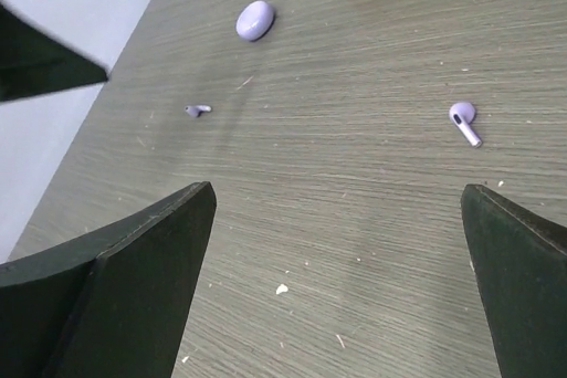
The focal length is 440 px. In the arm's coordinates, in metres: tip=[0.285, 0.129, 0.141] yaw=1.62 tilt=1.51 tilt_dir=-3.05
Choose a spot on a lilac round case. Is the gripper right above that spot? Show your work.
Lilac round case: at (255, 20)
Spot straight below the gripper: (471, 287)
Gap right in the picture ≈ -0.182 m
Gap up in the picture ≈ 0.316 m
Picture right, in the arm's axes = (cos(yaw), sin(yaw)) = (cos(1.62), sin(1.62)) = (-0.049, 0.999)
Picture up, in the arm's axes = (-sin(yaw), cos(yaw)) = (-0.999, -0.049)
Move = gap right × picture right + gap up × picture up = -0.182 × (-0.049, 0.999) + 0.316 × (-0.999, -0.049) = (-0.307, -0.197) m
Goal = tip + move = (0.285, 0.129) + (-0.307, -0.197) = (-0.022, -0.068) m
Distance to move = √((-0.307)² + (-0.197)²) = 0.365 m
Lined up (within 0.02 m)? 0.365 ≥ 0.02, so no
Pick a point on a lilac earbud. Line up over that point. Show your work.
Lilac earbud: at (462, 113)
Spot straight below the gripper: (471, 287)
Gap right in the picture ≈ 0.018 m (measured parallel to the ground, though from here the point appears left of the landing spot)
Gap up in the picture ≈ 0.102 m
Picture right, in the arm's axes = (cos(yaw), sin(yaw)) = (cos(1.62), sin(1.62)) = (-0.049, 0.999)
Picture up, in the arm's axes = (-sin(yaw), cos(yaw)) = (-0.999, -0.049)
Move = gap right × picture right + gap up × picture up = 0.018 × (-0.049, 0.999) + 0.102 × (-0.999, -0.049) = (-0.103, 0.013) m
Goal = tip + move = (0.285, 0.129) + (-0.103, 0.013) = (0.182, 0.142) m
Distance to move = √((-0.103)² + 0.013²) = 0.104 m
Lined up already (within 0.02 m)? 0.104 ≥ 0.02, so no
